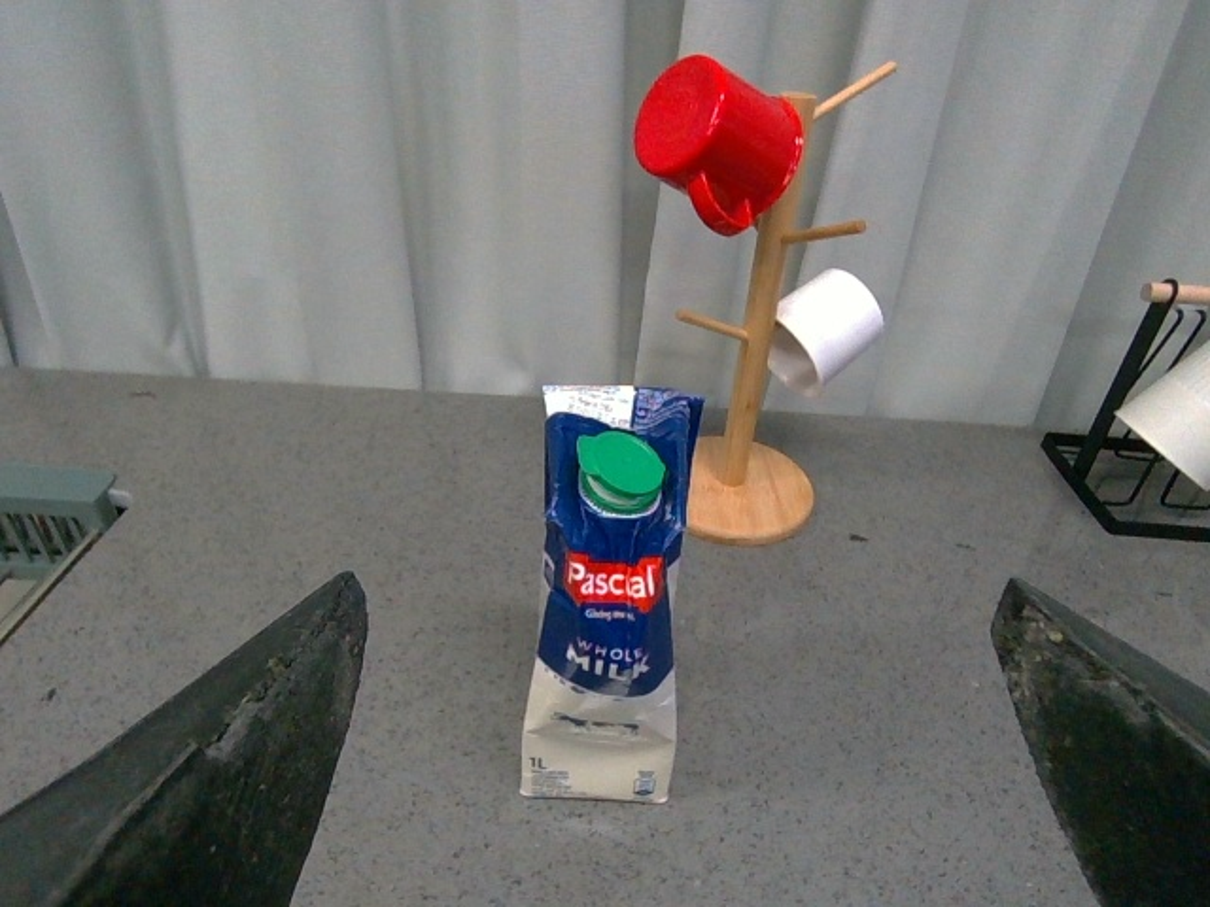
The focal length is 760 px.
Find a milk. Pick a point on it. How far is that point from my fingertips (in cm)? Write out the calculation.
Where the fingertips would meet: pixel (681, 603), depth ≈ 10.2 cm
Milk: pixel (609, 662), depth ≈ 28.9 cm
Ahead = object depth - fingertip depth = 28.9 - 10.2 = 18.7 cm
Right of the fingertips ≈ -0.8 cm
Down from the fingertips ≈ 5.7 cm
Total distance = sqrt(ahead^2 + right^2 + down^2) = sqrt(18.7^2 + (-0.8)^2 + 5.7^2) = 19.6 cm
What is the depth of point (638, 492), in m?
0.274
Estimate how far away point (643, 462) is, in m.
0.283
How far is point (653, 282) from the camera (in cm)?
62.8
